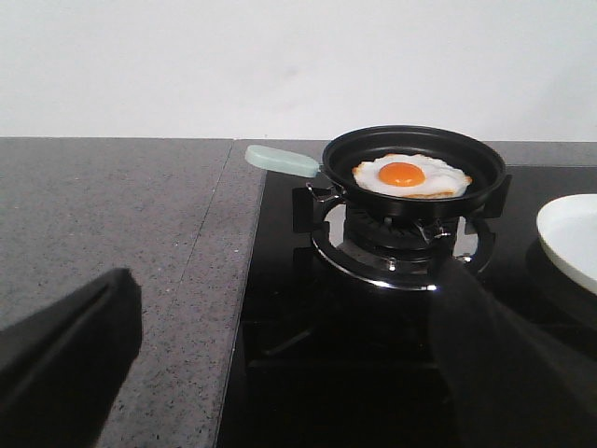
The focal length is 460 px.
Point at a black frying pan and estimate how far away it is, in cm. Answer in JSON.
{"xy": [461, 151], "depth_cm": 47.2}
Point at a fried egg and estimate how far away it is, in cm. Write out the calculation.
Pixel: (417, 176)
Edges: (354, 176), (467, 176)
Size in pixels = 467 − 354 = 113 px
Physical size ≈ 10.6 cm
Depth = focal length × physical size / size in pixels = 460 × 10.6 / 113 = 43.2 cm
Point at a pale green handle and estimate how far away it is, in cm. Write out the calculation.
Pixel: (272, 159)
Edges: (245, 153), (319, 169)
Size in pixels = √((319 − 245)² + (169 − 153)²) = 76 px
Physical size ≈ 6.3 cm
Depth = focal length × physical size / size in pixels = 460 × 6.3 / 76 = 38.1 cm
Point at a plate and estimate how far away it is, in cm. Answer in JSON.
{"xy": [566, 219], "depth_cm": 47.1}
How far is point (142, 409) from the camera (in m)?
0.300
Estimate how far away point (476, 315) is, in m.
0.092
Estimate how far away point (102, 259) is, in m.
0.440
